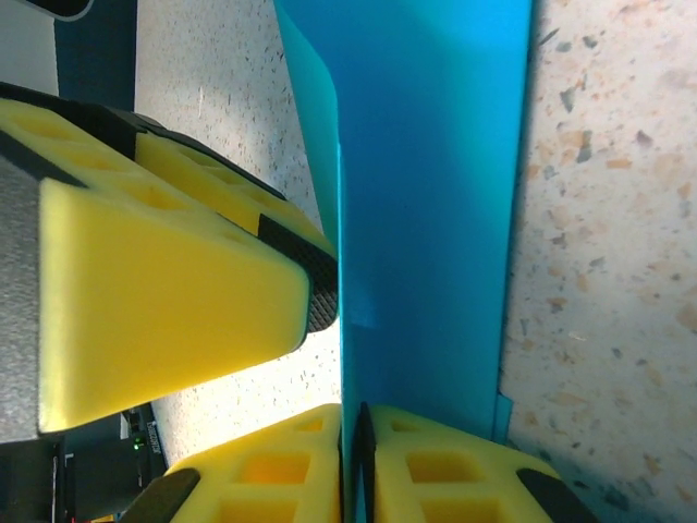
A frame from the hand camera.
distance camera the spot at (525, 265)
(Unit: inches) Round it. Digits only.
3

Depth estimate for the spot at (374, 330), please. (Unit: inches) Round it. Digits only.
4

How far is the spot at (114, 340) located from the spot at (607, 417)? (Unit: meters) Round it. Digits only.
0.07

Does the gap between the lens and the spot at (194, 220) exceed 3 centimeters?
Yes

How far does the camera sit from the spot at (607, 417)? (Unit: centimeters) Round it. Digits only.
6

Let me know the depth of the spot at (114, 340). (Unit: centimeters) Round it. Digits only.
6

